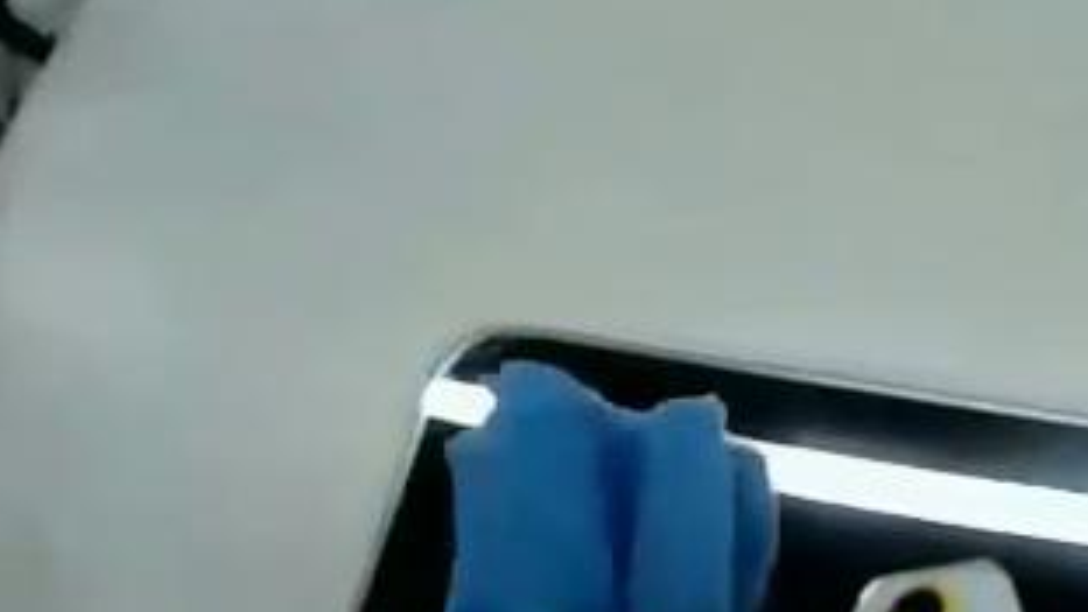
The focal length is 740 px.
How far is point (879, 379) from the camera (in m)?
0.132
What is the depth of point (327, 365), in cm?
20.6
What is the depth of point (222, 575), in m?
0.198
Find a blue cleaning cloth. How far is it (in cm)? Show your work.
Position in the image: (613, 529)
Edge pixels: (457, 521), (771, 543)
Size in pixels = √((771 − 457)² + (543 − 521)²) = 315 px
Real size ≈ 5.2 cm
Depth = focal length × real size ÷ size in pixels = 740 × 5.2 ÷ 315 = 12.2 cm
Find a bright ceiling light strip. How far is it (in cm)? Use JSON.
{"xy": [830, 477], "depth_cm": 12.5}
